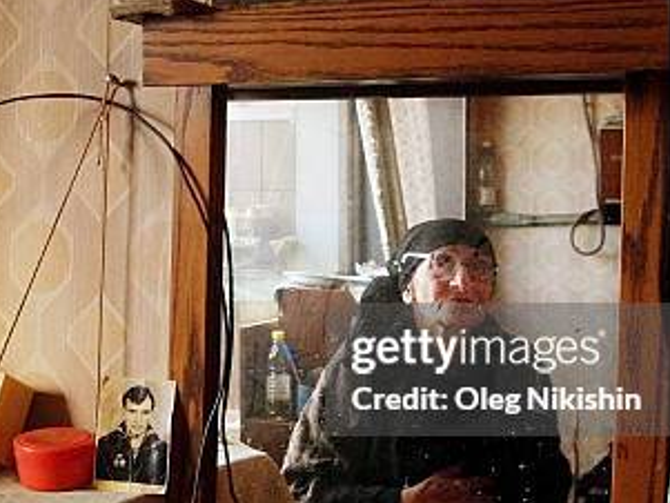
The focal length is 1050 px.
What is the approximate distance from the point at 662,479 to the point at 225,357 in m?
0.56

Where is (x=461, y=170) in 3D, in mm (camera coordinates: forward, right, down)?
(1344, 157, -102)

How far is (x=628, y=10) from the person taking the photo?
119 centimetres

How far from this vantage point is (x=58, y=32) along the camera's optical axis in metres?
1.60

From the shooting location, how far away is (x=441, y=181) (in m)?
1.35

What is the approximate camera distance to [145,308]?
1558 mm

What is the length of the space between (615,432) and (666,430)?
0.18 feet

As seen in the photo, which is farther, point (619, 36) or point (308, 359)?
point (308, 359)

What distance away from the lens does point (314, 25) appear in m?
1.31

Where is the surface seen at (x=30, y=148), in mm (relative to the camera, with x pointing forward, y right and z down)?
(1623, -483, -164)

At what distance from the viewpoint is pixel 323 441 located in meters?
1.40

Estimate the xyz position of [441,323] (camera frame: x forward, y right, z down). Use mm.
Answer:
(1359, 133, 91)

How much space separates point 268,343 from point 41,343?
42cm

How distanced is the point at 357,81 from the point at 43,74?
56 cm

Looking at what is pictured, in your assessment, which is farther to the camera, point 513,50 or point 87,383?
point 87,383

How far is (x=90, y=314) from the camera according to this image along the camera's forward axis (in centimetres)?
159

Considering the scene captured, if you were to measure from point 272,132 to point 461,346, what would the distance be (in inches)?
14.8

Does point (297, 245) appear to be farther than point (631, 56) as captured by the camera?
Yes

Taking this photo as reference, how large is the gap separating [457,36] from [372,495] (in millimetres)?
590

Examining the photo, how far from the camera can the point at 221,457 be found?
145cm

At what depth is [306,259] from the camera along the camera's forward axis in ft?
4.60
